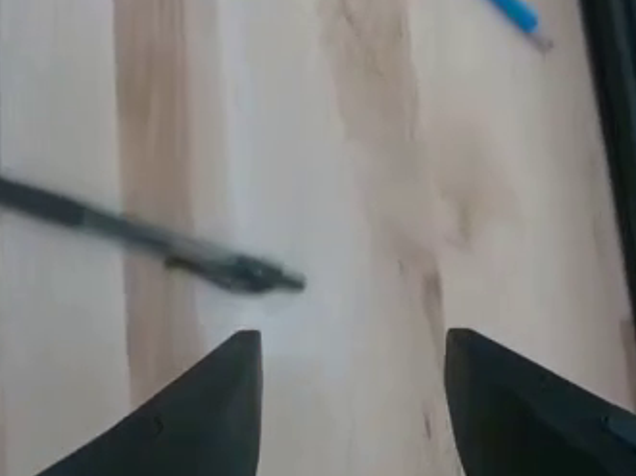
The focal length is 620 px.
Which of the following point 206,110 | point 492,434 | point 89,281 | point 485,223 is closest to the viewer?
point 492,434

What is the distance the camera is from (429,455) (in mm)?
257

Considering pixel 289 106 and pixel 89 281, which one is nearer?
pixel 89 281

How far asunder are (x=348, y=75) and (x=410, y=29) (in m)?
0.040

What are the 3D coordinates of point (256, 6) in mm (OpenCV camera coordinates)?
(-27, -101, 271)

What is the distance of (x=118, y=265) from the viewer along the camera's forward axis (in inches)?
9.35

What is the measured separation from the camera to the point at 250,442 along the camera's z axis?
0.092 metres

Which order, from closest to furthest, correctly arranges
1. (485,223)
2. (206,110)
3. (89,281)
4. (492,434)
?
(492,434)
(89,281)
(206,110)
(485,223)

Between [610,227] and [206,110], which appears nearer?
[206,110]

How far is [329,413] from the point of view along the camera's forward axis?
0.249m

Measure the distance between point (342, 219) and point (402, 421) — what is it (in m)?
0.087

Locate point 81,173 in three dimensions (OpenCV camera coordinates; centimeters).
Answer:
(-9.3, -2.5, 24.0)

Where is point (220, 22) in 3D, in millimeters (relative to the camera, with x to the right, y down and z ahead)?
(-42, -92, 266)

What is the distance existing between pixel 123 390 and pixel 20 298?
0.169 feet

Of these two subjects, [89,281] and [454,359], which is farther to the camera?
[89,281]

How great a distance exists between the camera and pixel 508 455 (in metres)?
0.082

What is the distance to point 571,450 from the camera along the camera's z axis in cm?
6.7

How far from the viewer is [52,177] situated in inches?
9.32

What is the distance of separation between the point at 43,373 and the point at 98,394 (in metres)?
0.022

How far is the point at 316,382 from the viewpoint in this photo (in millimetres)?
250

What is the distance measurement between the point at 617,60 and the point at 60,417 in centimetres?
29.2

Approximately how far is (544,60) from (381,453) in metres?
0.200

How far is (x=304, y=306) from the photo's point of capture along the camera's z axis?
0.834 ft
